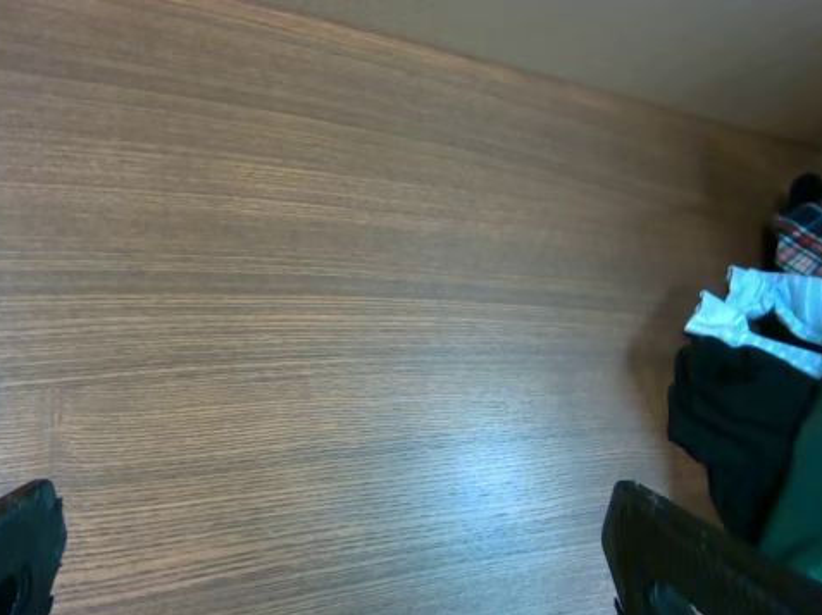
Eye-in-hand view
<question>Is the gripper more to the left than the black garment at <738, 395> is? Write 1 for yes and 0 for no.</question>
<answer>1</answer>
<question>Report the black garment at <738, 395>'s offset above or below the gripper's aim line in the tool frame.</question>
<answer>down: 6.7 in</answer>
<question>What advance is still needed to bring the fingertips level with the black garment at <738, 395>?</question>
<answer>about 11.1 in</answer>
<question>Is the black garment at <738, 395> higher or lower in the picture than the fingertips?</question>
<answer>higher</answer>
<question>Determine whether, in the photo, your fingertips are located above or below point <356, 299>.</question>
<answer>below</answer>
